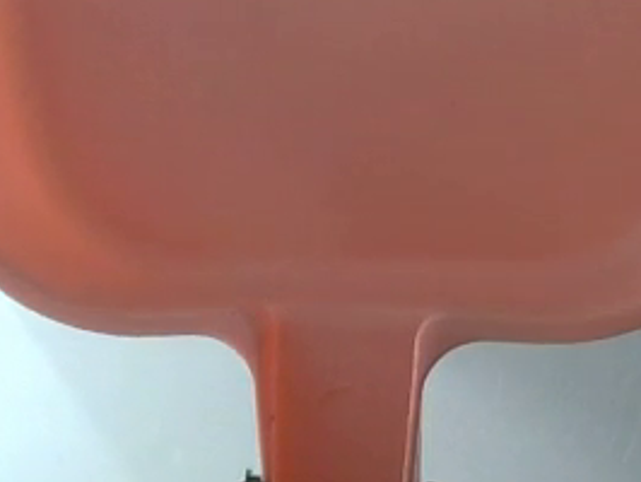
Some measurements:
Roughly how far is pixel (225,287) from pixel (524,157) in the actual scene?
Just about 5.3 centimetres.
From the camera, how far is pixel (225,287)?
15.2 centimetres from the camera.
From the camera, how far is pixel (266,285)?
Around 15.2 centimetres.
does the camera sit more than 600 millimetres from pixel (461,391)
Yes.
